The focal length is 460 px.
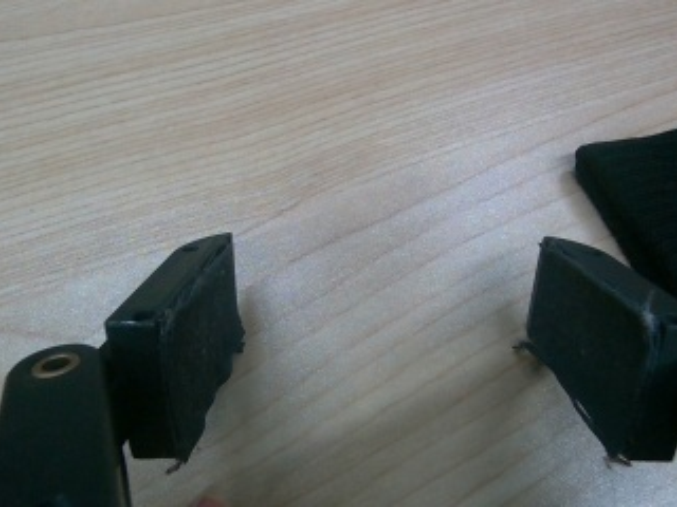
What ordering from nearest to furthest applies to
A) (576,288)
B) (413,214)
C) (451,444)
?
1. (576,288)
2. (451,444)
3. (413,214)

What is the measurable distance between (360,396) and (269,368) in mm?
21

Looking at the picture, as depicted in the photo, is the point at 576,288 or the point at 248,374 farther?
the point at 248,374

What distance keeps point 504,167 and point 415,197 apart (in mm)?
26

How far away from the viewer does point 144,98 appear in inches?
5.30

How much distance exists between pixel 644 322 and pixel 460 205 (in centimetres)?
6.2

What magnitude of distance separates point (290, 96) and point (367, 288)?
6.3 centimetres

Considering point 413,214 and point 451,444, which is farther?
point 413,214

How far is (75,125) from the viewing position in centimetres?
13.1

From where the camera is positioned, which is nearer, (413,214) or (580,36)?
(413,214)

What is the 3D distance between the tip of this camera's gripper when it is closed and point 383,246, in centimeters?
0.9

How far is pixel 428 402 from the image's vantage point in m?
0.10

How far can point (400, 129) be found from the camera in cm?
12.9

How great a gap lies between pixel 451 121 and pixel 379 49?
0.03m

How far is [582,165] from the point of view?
0.12m

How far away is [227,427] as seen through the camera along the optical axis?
9.8cm

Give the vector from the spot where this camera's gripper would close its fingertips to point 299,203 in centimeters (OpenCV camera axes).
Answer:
(-2.1, -2.0, 0.6)

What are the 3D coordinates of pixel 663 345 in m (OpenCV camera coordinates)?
(0.043, 0.012, 0.060)

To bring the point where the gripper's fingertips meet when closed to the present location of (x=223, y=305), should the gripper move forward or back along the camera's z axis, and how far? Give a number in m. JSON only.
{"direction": "back", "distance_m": 0.028}

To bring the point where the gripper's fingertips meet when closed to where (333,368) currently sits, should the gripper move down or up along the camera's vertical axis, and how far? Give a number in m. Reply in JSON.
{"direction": "down", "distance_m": 0.018}

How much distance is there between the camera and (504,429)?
0.319 feet

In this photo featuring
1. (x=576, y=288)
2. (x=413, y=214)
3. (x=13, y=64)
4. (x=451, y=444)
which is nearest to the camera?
(x=576, y=288)

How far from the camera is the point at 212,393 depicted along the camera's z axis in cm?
8.1

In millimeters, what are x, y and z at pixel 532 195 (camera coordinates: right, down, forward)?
(51, -15, 120)

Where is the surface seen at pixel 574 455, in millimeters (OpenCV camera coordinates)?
(49, 42, 95)

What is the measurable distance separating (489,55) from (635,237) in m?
0.07

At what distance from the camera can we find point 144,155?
0.13 meters
